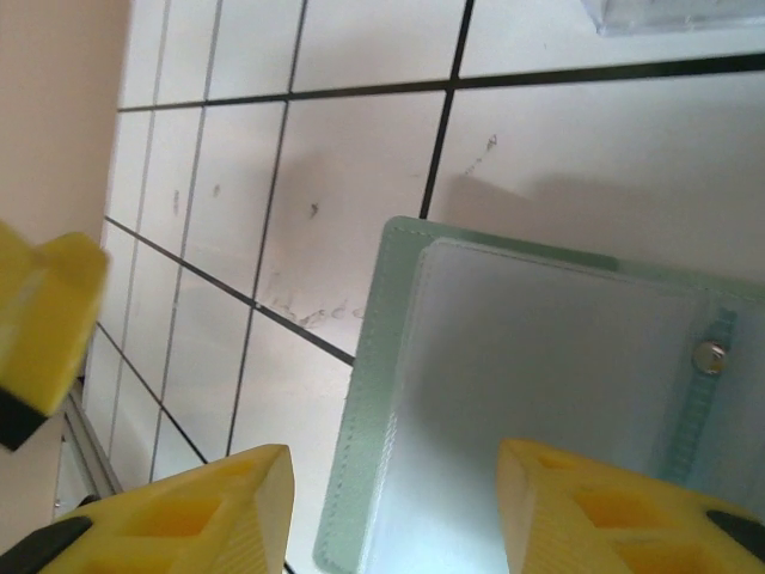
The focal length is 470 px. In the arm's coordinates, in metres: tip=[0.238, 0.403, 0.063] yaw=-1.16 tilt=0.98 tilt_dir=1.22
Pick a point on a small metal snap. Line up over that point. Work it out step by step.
Small metal snap: pixel (711, 355)
Where the gripper would land: (525, 437)
Error right in the picture ≈ 0.045 m
Error up in the picture ≈ 0.021 m
Picture right, in the arm's axes = (cos(yaw), sin(yaw)) = (cos(-1.16), sin(-1.16)) = (0.399, -0.917)
Picture up, in the arm's axes = (-sin(yaw), cos(yaw)) = (0.917, 0.399)
Move = error right × picture right + error up × picture up = 0.045 × (0.399, -0.917) + 0.021 × (0.917, 0.399) = (0.037, -0.033) m
New position = tip + move = (0.238, 0.403) + (0.037, -0.033) = (0.275, 0.370) m
Distance to move = √(0.037² + (-0.033)²) = 0.050 m
Already lined up (within 0.02 m)? 0.050 ≥ 0.02, so no
